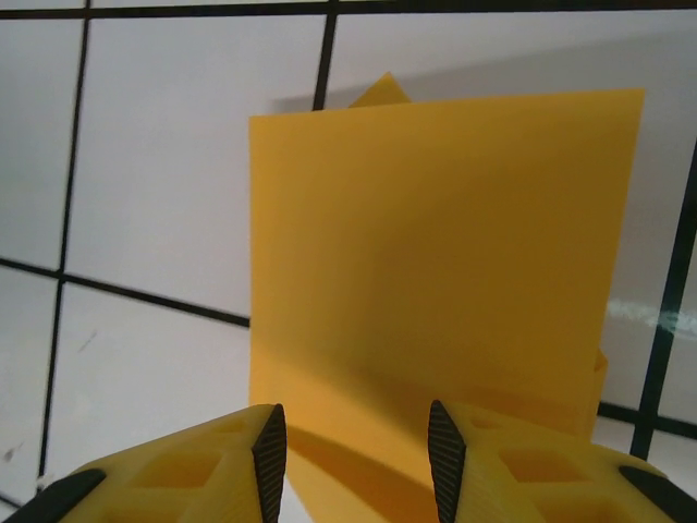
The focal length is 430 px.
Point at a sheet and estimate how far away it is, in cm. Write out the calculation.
Pixel: (436, 251)
Edge pixels: (252, 299), (607, 299)
Size in the image = 607 − 252 = 355 px
True size ≈ 10.0 cm
Distance = focal length × true size / size in the image = 430 × 10.0 / 355 = 12.1 cm
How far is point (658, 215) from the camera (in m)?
0.103
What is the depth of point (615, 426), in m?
0.107
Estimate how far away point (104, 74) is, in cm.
15.8
